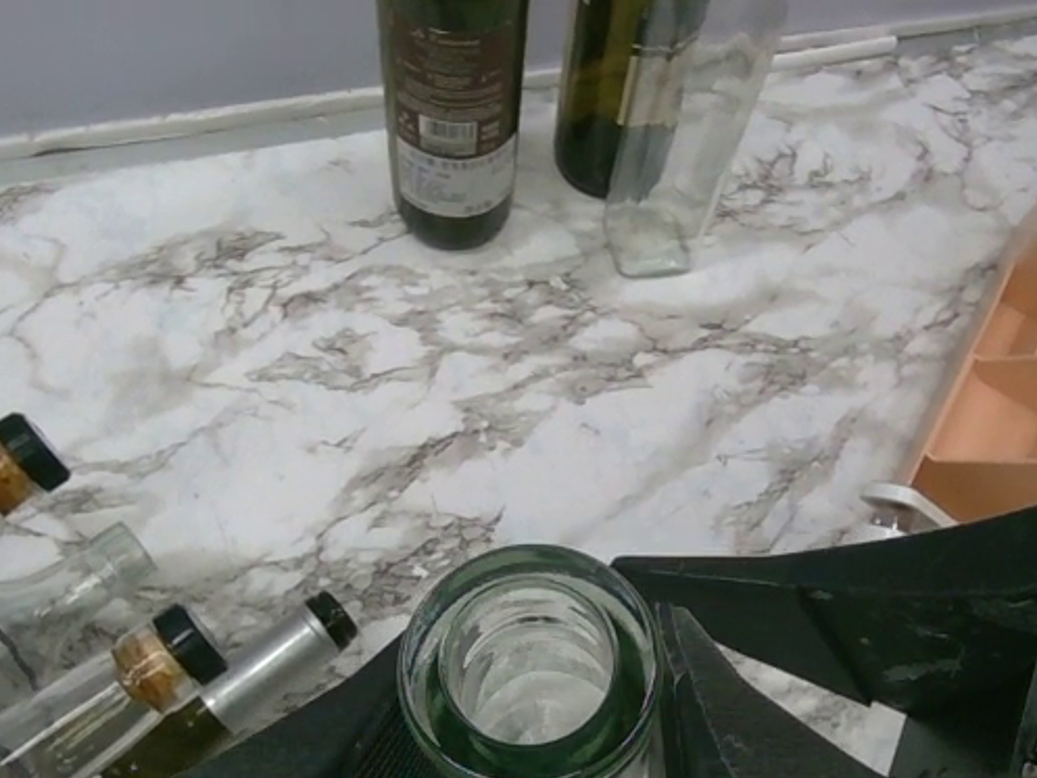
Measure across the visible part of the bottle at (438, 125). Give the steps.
Actual size ≈ 7.0 cm
Endpoints: (387, 125), (518, 125)
Size in pixels = 518 − 387 = 131 px
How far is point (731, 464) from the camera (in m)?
0.530
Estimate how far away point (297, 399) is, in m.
0.507
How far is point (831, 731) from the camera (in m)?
0.476
